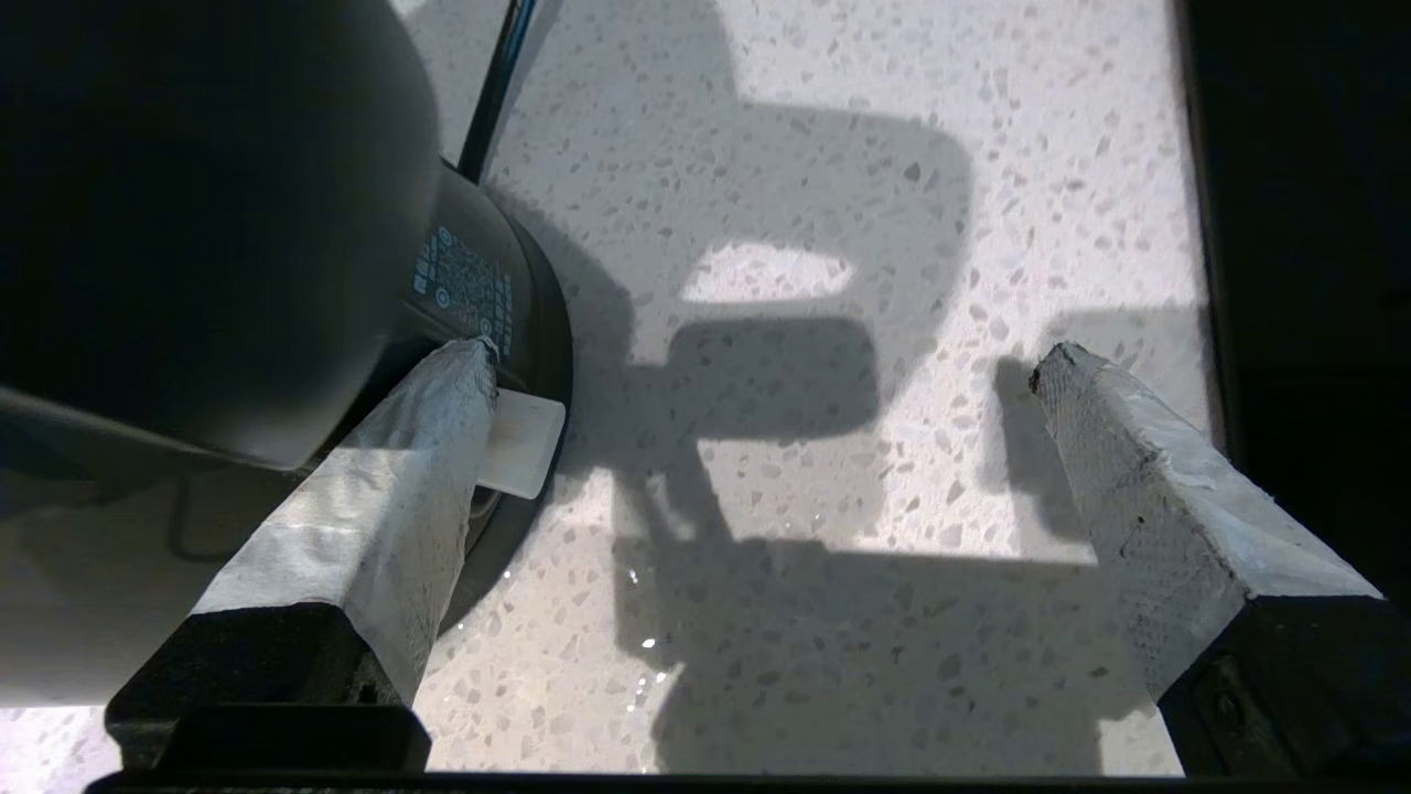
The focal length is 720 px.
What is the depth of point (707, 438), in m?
0.162
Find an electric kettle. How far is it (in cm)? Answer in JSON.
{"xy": [198, 199], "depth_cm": 6.3}
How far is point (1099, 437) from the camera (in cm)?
10.5
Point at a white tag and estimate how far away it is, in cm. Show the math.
Pixel: (526, 440)
Edges: (510, 493), (533, 395)
Span in pixels = sqrt((533 - 510)**2 + (493 - 395)**2) = 101 px
Physical span ~ 1.7 cm
Distance from the camera = focal length * physical span / span in pixels = 720 * 1.7 / 101 = 12.1 cm
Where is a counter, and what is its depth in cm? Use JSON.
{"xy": [772, 662], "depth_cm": 14.3}
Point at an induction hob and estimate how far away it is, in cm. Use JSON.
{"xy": [1313, 221], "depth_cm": 13.4}
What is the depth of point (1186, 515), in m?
0.084
